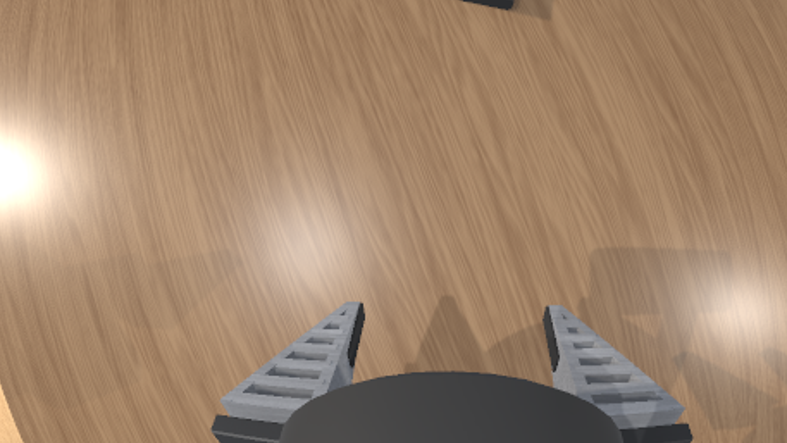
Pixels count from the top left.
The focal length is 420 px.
If the hand keeps moving straight where it points, how far until the fingertips are level with the spot at <625, 93>?
Options: 296 mm | 155 mm
-> 155 mm
Sideways, where's the spot at <625, 93> compared to the fingertips?
Options: left by 107 mm | right by 107 mm
-> right by 107 mm
The gripper must shift which way to line up with the spot at <305, 80>, left or right?
Options: right | left
-> left
Need to know: does aligning with the spot at <515, 126> require a leftward move of the jaws?
Options: No | Yes
-> No
How far does the TCP still need to travel forward to reach the level of the spot at <305, 80>?
Options: 1213 mm | 140 mm | 590 mm | 287 mm
-> 140 mm
